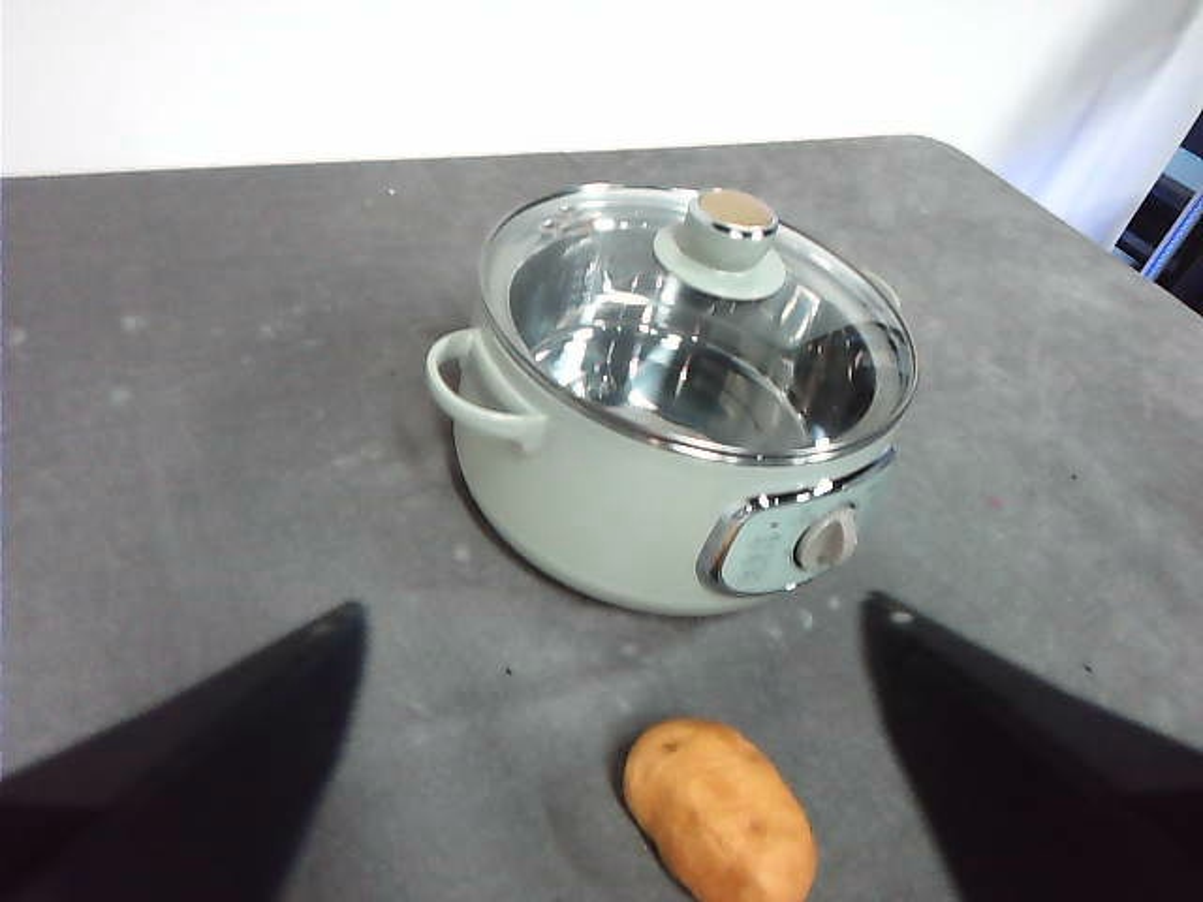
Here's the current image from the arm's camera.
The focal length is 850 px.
[request] Suppose the gripper picks items starting from the bottom of the frame and working up. Which of the potato or the lid does it pick second?
A: the lid
B: the potato
[reply] A
[request] To bring the camera into contact with one of the lid or the potato, which needs less travel?
A: the lid
B: the potato
[reply] B
[request] At a constant speed, which of the potato or the lid would the camera reach sooner if heading straight for it?
A: the potato
B: the lid
[reply] A
